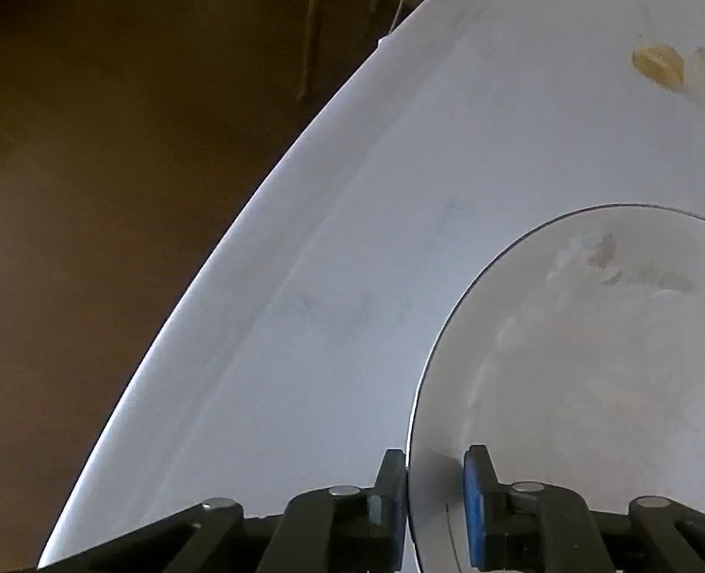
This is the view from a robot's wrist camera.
Between the spot at pixel (107, 188) and the large white floral plate at (657, 397), how far is it?
A: 192.6 cm
B: 603.6 cm
C: 341.0 cm
D: 108.8 cm
=> D
What depth does the camera see the large white floral plate at (657, 397) at?
A: 10.3 cm
B: 17.7 cm
C: 6.0 cm
=> B
I'd like the distance from the camera to the spot at pixel (432, 37).
A: 126.1 cm
B: 28.5 cm
C: 60.0 cm
=> B
Give me the range from the camera to the spot at pixel (504, 466).
A: 34.4 cm
B: 73.1 cm
C: 16.2 cm
D: 7.6 cm
=> C
Straight-line distance, the spot at pixel (188, 532) to the spot at pixel (441, 234)?
A: 17.6 cm
B: 31.8 cm
C: 57.3 cm
D: 9.7 cm
=> A
camera to the spot at pixel (458, 449) distance pls
A: 15.6 cm
B: 42.3 cm
C: 69.5 cm
D: 25.7 cm
=> A
Depth of the spot at pixel (470, 266) from the viewer?
A: 23.4 cm
B: 11.5 cm
=> A
